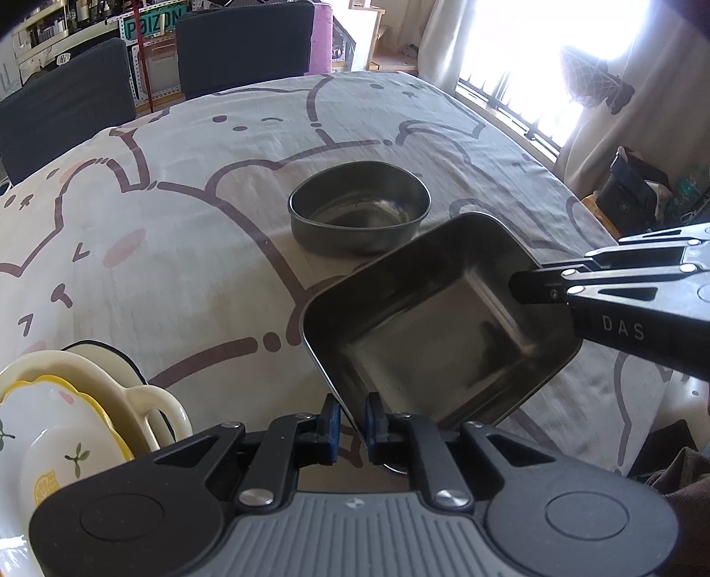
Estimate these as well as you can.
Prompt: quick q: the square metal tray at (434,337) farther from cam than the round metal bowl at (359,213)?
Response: no

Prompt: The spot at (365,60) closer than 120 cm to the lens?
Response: no

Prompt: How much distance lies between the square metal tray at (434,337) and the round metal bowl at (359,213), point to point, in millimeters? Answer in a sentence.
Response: The square metal tray at (434,337) and the round metal bowl at (359,213) sit about 141 mm from each other.

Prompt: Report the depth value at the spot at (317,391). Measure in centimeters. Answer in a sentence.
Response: Looking through the camera, the spot at (317,391) is about 21.3 cm away.

